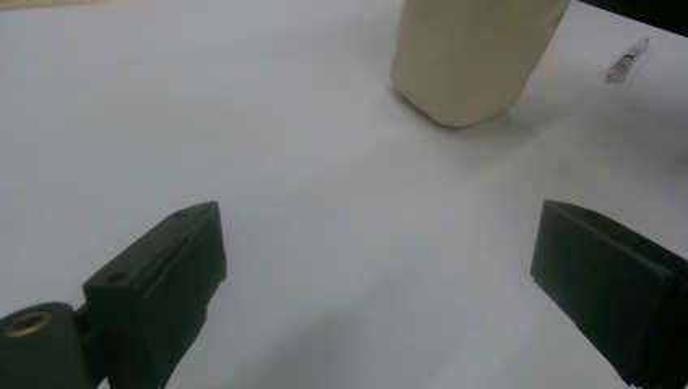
- Euclidean distance the surface at (x=557, y=135) to the surface at (x=417, y=279) (inches): 7.2
- Euclidean distance the surface at (x=301, y=187) to the surface at (x=64, y=154) (inches): 5.3
- Euclidean distance the surface at (x=223, y=112) to the surface at (x=511, y=331) (inches): 8.3
